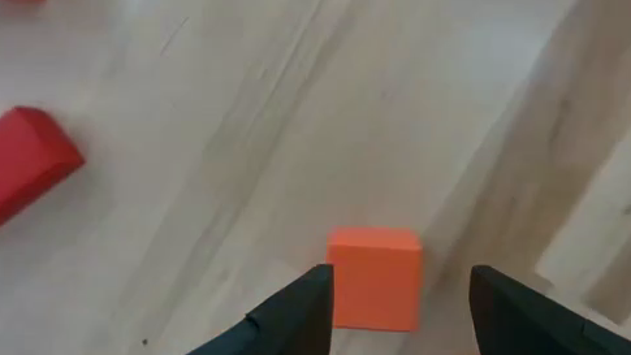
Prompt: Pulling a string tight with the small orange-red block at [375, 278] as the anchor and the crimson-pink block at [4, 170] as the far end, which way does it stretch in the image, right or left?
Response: Left

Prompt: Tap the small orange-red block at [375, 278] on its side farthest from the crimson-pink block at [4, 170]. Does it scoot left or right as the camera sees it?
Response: Left

